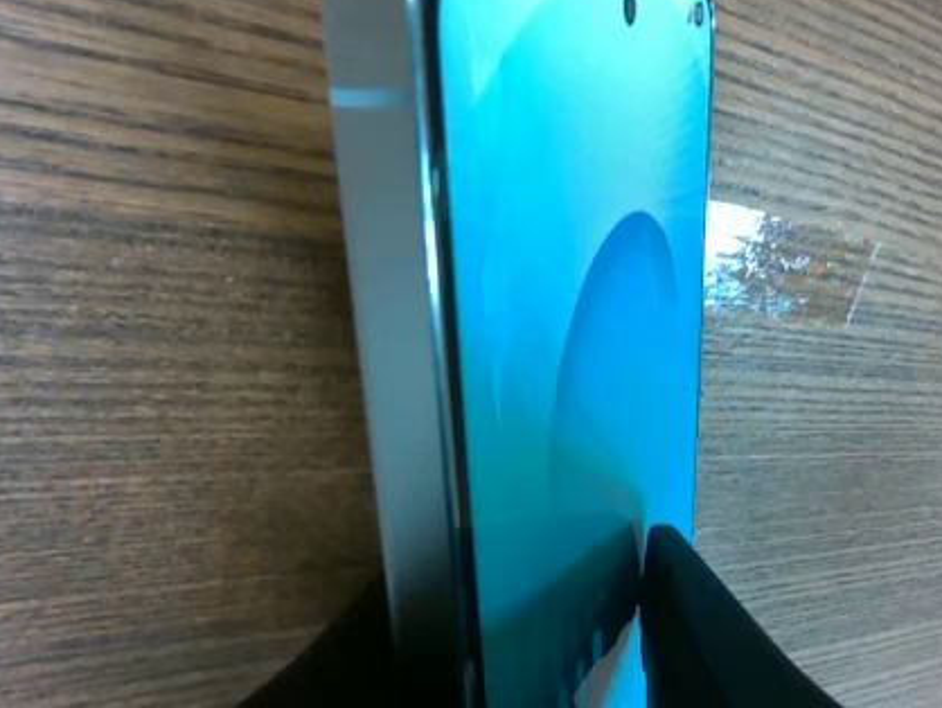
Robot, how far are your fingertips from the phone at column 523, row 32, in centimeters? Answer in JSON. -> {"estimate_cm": 6.6}
